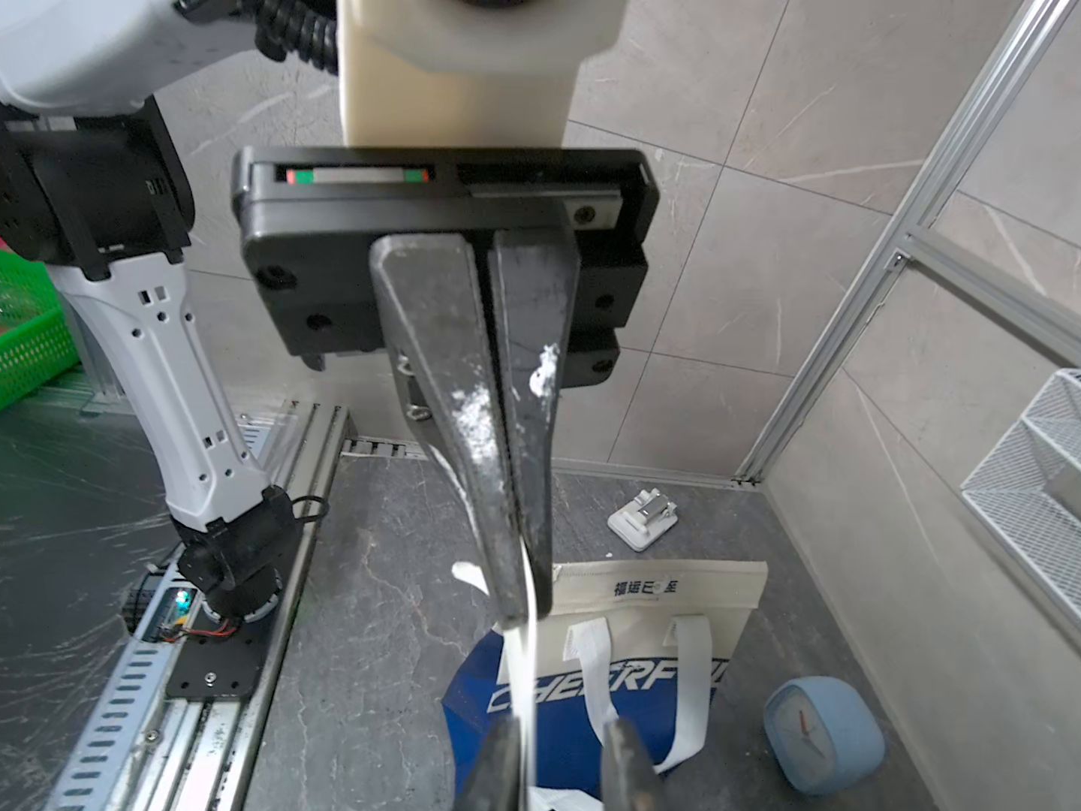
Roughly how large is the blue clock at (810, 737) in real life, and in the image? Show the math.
Physical size ≈ 10.6 cm
Edges: (775, 755), (869, 708)
Apparent size = √((869 - 775)² + (755 - 708)²) = 105 px
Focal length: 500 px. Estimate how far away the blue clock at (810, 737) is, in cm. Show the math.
Distance from the camera = focal length × physical size / apparent size = 500 × 10.6 / 105 = 50.5 cm
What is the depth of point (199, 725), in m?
0.439
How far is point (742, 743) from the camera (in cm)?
55.1
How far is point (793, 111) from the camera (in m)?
0.600
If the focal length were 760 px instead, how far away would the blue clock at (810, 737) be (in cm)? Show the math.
Distance from the camera = focal length × physical size / apparent size = 760 × 10.6 / 105 = 76.7 cm
